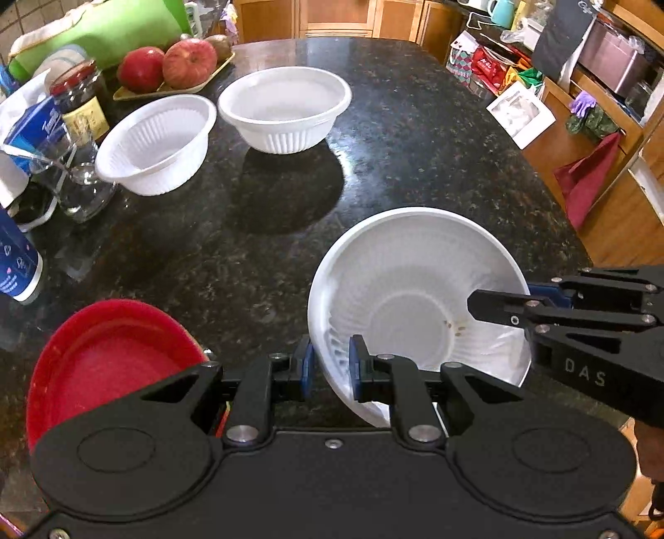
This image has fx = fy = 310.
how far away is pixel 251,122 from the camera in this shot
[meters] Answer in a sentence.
Pixel 251,122 sits 0.228 m from the camera.
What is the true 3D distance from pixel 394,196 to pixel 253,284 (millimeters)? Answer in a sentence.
The distance separating pixel 394,196 and pixel 253,284 is roughly 149 mm.
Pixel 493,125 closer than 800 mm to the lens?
Yep.
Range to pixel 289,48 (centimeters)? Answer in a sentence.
From the lens, pixel 289,48 is about 44.6 cm away.
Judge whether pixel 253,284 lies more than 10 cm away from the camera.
Yep.
